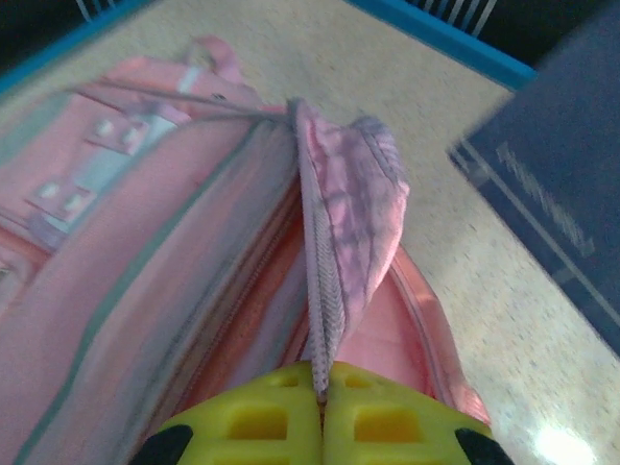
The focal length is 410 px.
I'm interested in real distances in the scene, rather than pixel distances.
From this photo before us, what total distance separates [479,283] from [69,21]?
1.741 ft

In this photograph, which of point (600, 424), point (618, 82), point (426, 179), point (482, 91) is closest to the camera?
point (618, 82)

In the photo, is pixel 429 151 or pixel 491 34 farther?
pixel 491 34

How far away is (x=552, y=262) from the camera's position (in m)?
0.153

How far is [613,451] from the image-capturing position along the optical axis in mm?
314

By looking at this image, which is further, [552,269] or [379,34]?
[379,34]

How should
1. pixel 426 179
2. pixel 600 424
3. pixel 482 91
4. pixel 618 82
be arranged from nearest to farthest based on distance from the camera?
pixel 618 82, pixel 600 424, pixel 426 179, pixel 482 91

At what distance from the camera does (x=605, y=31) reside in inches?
5.32

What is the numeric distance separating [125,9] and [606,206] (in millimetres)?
552

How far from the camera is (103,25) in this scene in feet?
1.577

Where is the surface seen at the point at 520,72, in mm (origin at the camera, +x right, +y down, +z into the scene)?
(269, -205, 511)

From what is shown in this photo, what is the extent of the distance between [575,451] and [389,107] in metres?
0.364

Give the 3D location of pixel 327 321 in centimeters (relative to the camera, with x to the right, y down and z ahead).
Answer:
(0.4, 2.0, 9.0)

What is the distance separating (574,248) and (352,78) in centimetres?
37.4

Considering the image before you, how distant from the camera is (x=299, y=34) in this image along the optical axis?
0.495m

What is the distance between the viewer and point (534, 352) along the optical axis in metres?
0.344

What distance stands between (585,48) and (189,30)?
0.453m

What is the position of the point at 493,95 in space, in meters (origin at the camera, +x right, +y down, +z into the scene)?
(0.219, -0.164, 0.479)

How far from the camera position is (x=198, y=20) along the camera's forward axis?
1.608ft

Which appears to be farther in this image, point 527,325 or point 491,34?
point 491,34

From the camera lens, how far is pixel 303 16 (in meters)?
0.512

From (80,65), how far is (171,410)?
39.8cm

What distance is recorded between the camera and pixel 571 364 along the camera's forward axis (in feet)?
1.122
